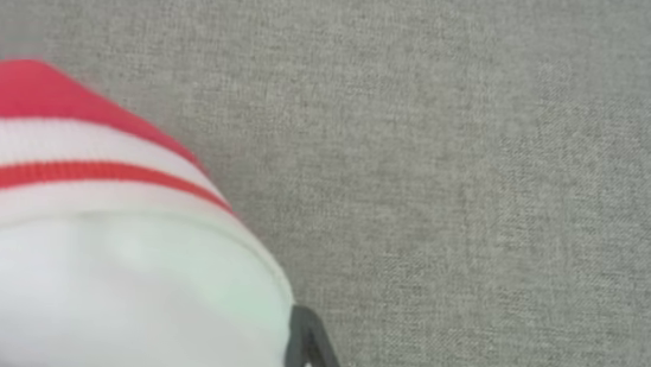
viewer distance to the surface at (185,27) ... 19 cm
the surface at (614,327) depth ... 17 cm
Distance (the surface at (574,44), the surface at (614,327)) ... 10 cm
